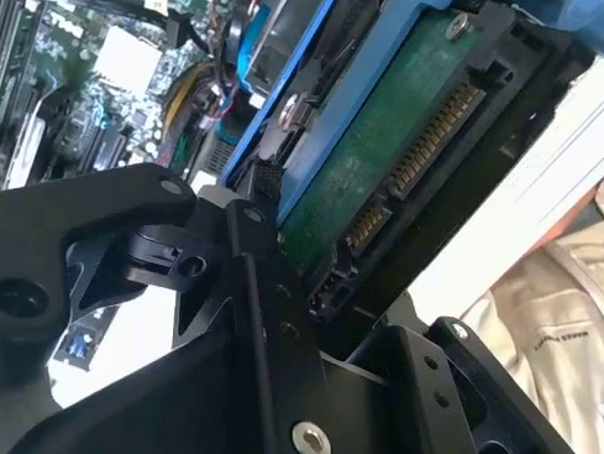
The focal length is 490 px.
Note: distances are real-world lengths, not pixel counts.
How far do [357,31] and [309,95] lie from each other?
0.075ft

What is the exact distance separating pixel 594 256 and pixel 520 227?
36.8 cm

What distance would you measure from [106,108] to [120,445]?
41.4 centimetres

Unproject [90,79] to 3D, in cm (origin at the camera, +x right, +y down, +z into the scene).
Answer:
(-18.1, -12.6, 40.8)

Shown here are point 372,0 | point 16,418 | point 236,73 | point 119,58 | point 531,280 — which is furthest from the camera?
point 531,280

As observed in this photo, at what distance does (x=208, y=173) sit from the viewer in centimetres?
30.5

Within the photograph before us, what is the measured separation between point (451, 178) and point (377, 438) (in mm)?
48

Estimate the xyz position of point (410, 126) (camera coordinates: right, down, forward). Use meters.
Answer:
(0.022, -0.020, 0.098)

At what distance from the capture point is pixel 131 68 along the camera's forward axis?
39.9 cm

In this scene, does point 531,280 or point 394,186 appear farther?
point 531,280

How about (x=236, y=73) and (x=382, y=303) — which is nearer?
(x=382, y=303)

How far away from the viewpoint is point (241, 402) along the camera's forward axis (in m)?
0.070

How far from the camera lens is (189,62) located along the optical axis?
40.6cm

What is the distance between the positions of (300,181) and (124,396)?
7.6 cm

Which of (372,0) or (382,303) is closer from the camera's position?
(382,303)

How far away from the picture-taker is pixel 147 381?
68mm

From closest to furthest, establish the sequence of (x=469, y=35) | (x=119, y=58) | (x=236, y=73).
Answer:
(x=469, y=35), (x=236, y=73), (x=119, y=58)

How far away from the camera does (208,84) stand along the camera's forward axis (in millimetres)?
360

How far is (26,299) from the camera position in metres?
0.066

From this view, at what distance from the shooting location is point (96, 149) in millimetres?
438

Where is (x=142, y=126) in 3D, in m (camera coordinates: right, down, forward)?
(-0.143, -0.090, 0.431)

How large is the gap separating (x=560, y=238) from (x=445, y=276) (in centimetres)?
36.8

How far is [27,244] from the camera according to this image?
71mm
